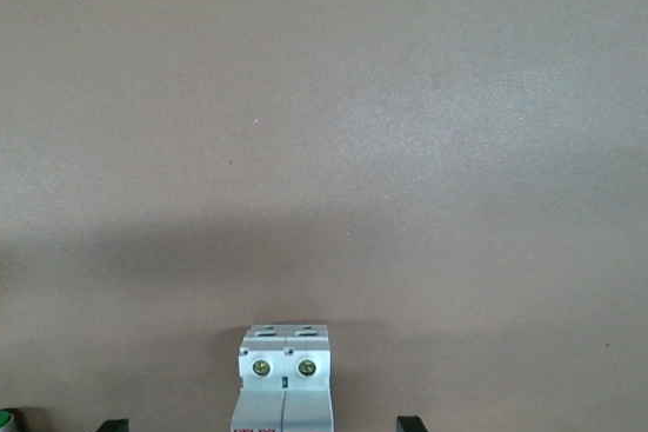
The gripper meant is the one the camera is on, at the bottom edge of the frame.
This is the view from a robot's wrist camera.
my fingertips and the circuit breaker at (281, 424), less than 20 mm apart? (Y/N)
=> Y
